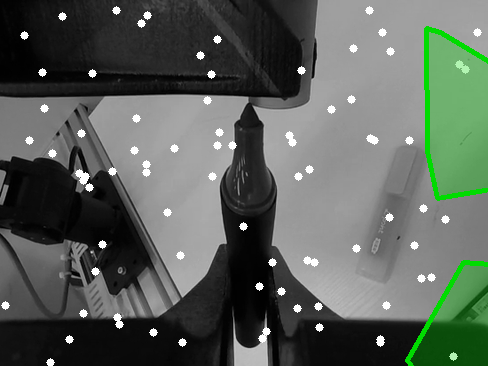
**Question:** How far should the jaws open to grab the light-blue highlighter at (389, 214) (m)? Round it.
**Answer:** Approx. 0.02 m

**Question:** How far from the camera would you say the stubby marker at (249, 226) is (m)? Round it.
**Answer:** Approx. 0.10 m

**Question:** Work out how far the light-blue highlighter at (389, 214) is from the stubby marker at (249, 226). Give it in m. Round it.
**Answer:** Approx. 0.21 m

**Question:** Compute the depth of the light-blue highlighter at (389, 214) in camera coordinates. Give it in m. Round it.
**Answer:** Approx. 0.28 m

